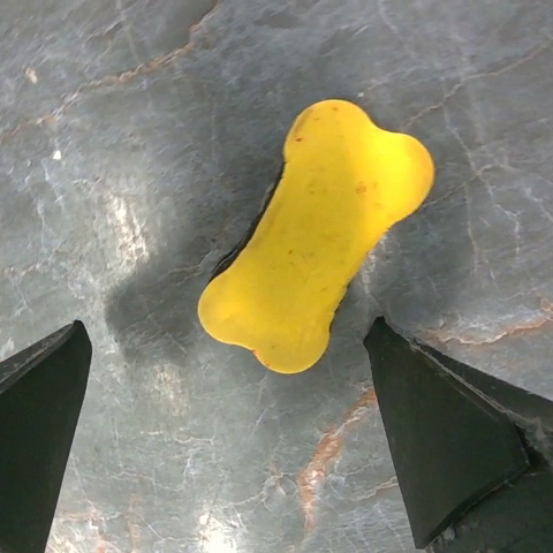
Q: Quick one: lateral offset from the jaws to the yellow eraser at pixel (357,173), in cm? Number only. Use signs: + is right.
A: +3.2
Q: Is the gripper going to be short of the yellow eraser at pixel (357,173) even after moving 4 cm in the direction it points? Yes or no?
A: No
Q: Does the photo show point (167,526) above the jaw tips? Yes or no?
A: No
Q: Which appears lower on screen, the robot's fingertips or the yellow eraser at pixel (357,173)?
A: The robot's fingertips
